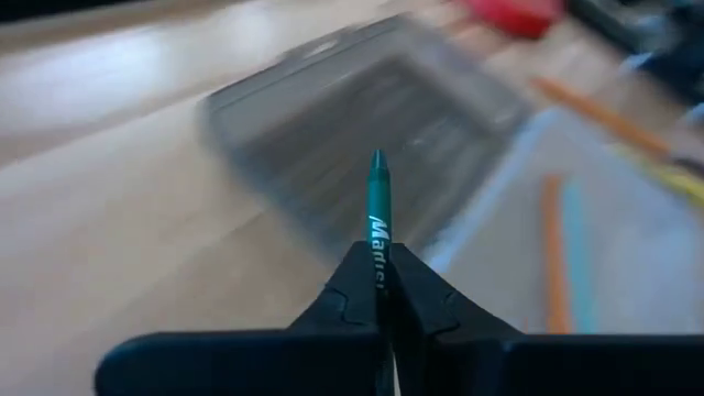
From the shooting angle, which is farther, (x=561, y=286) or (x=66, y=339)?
(x=561, y=286)

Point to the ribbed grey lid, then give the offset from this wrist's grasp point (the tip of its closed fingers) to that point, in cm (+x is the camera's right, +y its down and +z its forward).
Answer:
(363, 132), offset (-0.4, -6.6, 13.5)

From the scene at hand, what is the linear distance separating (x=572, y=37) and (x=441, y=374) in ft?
1.889

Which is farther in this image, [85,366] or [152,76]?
[152,76]

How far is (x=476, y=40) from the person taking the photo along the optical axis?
38.8cm

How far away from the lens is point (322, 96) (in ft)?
0.823

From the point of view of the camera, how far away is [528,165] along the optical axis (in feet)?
0.939

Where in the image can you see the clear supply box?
(594, 242)

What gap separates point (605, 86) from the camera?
42.9 centimetres

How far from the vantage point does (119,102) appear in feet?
0.658

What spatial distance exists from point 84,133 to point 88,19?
0.322ft

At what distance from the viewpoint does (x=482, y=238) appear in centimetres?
22.7

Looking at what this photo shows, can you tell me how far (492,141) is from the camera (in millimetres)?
288

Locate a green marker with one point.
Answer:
(376, 215)

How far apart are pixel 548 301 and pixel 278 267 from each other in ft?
0.537

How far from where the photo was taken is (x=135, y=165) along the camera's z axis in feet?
0.601

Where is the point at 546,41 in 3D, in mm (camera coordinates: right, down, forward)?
(244, -203, 449)

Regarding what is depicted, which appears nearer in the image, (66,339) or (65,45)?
(66,339)

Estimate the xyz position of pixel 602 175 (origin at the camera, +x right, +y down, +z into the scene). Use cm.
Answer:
(22.1, -2.3, 31.5)
